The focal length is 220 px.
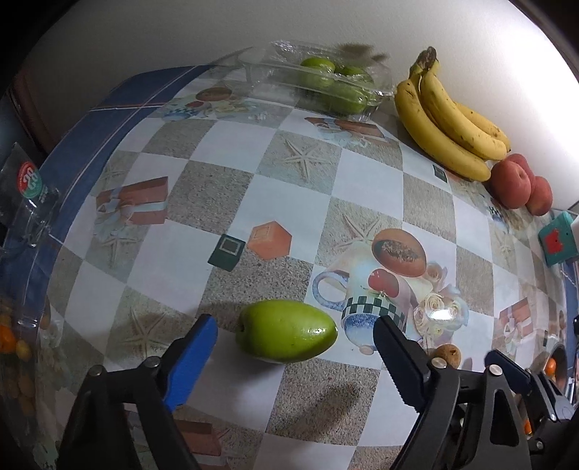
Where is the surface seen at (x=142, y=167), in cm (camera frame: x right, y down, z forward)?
(-15.1, -8.7, 17.2)

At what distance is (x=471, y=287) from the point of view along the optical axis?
16.2cm

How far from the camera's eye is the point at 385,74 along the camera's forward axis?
23.5 centimetres

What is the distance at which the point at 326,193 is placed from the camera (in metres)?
0.18

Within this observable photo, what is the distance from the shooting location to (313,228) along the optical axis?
0.17 m

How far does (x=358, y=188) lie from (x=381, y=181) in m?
0.03

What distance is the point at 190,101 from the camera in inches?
8.69

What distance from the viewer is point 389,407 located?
12.2 centimetres

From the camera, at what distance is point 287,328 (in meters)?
0.11

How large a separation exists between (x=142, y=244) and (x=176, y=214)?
1.47 inches

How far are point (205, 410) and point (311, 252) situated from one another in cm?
13.6

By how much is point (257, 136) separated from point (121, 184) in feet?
0.49

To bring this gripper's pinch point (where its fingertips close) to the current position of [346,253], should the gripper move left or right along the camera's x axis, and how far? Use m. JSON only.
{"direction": "right", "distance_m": 0.040}

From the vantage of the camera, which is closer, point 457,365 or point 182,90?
point 457,365

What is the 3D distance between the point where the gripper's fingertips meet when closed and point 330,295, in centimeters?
3.2

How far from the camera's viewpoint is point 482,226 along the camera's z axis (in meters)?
0.19

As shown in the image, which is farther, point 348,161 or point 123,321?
point 348,161

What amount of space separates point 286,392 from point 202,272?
0.10 m

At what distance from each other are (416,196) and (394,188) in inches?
0.99

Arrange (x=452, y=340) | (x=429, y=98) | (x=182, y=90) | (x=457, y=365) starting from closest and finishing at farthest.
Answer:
(x=457, y=365), (x=452, y=340), (x=429, y=98), (x=182, y=90)

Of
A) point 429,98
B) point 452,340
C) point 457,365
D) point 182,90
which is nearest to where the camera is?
point 457,365

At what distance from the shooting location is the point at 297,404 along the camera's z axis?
0.12 m

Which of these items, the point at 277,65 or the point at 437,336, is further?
the point at 277,65

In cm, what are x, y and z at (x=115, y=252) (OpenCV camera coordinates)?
(-14.9, -0.2, 14.3)

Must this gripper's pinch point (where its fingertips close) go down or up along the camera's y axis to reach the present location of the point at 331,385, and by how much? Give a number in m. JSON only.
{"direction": "down", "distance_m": 0.052}

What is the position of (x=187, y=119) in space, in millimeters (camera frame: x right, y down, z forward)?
(-122, -157, 200)

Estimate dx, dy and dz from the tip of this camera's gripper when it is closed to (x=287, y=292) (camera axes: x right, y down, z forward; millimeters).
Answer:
(-4, -9, 17)
